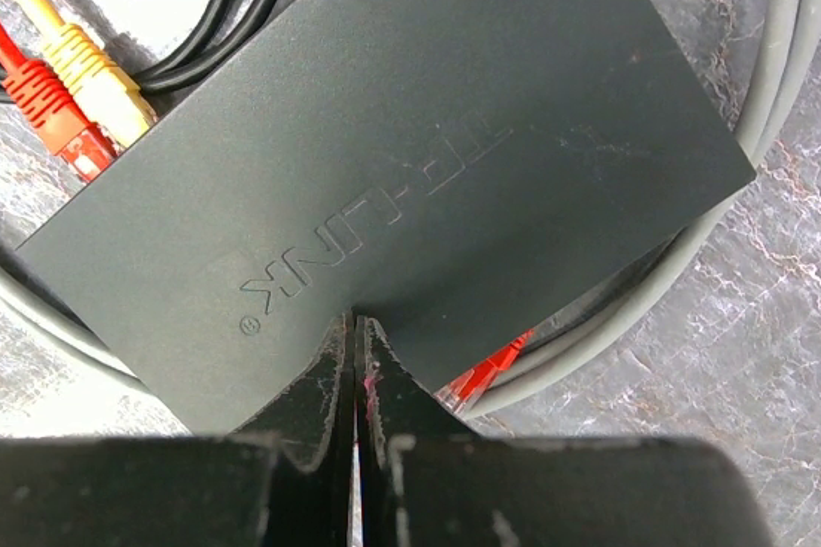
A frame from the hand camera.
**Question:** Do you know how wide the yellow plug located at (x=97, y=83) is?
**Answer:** 1.3 centimetres

